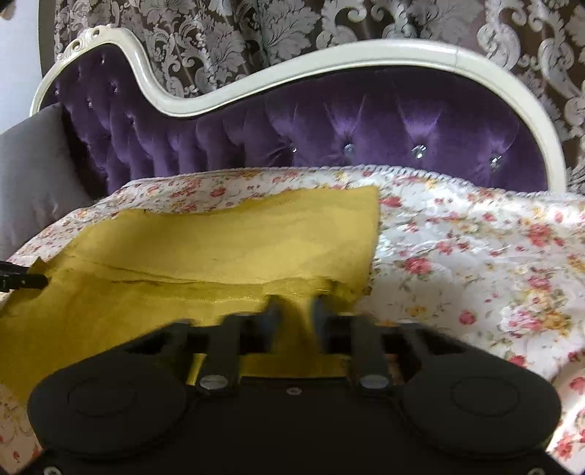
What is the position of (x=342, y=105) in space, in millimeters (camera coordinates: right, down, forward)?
(61, -176, 317)

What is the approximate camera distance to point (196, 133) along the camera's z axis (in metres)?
0.477

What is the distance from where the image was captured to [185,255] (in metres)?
0.236

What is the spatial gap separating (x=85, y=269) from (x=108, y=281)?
0.065 metres

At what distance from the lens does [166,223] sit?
0.305 metres

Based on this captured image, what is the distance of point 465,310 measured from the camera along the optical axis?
14.7 centimetres

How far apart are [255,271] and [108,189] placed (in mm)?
685

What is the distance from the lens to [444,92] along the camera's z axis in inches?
9.92

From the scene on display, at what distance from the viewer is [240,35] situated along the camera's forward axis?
1.218ft

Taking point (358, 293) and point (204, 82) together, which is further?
point (204, 82)

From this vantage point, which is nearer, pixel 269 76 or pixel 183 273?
pixel 183 273

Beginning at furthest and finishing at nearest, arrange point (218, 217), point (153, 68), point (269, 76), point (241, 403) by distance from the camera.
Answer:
point (153, 68), point (269, 76), point (218, 217), point (241, 403)

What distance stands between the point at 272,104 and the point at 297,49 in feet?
0.342

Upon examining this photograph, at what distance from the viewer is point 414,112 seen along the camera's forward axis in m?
0.276

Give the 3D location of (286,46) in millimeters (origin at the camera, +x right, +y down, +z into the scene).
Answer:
(-15, -309, 351)

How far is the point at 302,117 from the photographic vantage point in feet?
1.149

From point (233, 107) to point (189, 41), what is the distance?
23.5 cm

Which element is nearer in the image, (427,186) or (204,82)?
(427,186)

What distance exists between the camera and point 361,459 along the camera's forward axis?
0.035 meters

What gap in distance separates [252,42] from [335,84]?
0.721ft

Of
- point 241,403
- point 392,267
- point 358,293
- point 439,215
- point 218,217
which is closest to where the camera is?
point 241,403

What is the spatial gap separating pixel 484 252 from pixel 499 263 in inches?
0.71

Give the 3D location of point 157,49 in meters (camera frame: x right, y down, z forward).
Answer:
(-0.310, -0.430, 0.436)
